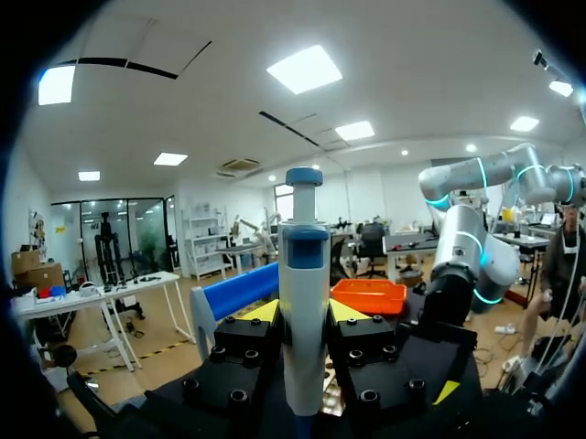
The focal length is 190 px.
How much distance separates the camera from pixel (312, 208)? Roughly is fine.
0.1 metres.
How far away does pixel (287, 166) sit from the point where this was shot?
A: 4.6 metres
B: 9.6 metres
A: 4.6 metres
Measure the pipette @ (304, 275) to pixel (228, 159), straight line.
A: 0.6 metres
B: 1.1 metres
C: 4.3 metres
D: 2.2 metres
C: 4.3 metres
